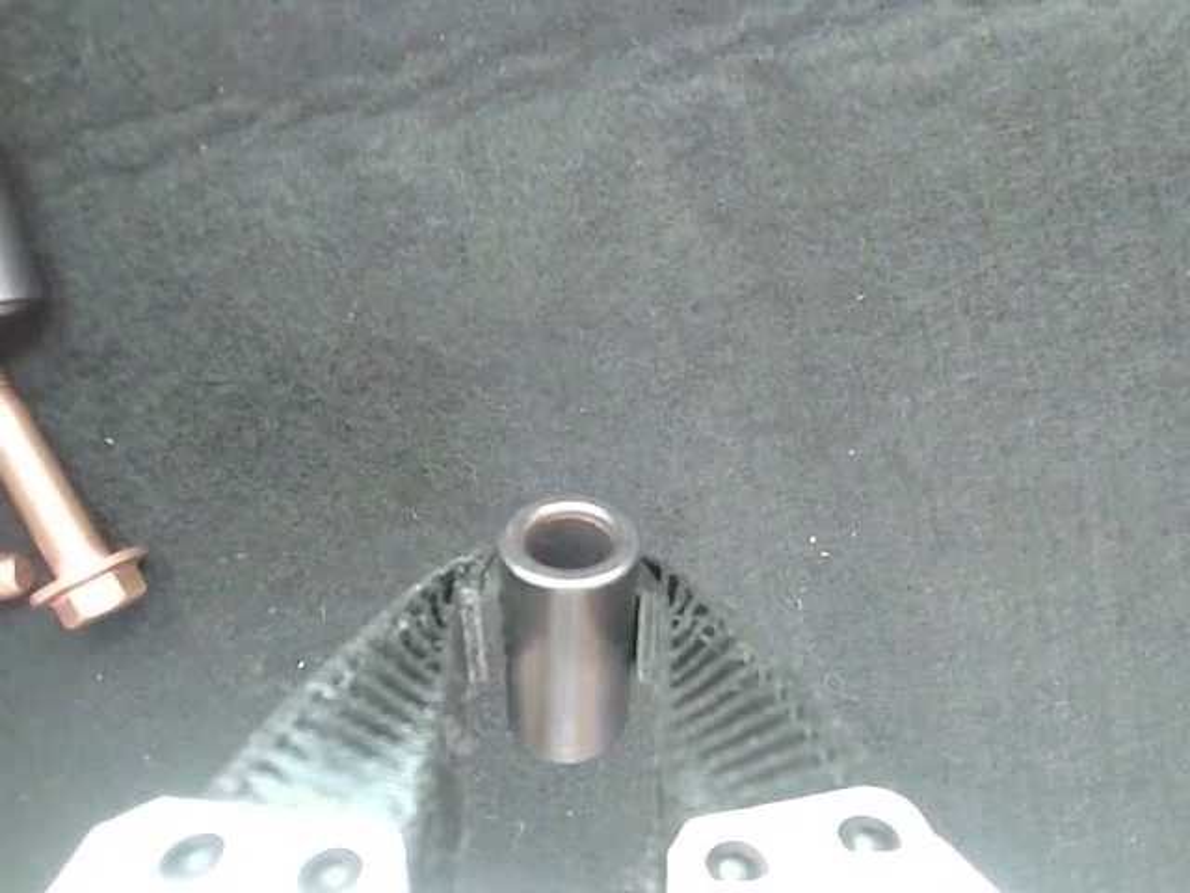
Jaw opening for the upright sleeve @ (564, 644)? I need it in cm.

My estimate is 1.9 cm.

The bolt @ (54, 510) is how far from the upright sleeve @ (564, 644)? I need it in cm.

Approximately 11.8 cm.

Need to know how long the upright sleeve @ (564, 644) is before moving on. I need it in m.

I make the upright sleeve @ (564, 644) about 0.041 m.

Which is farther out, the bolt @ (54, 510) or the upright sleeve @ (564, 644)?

Looks like the bolt.

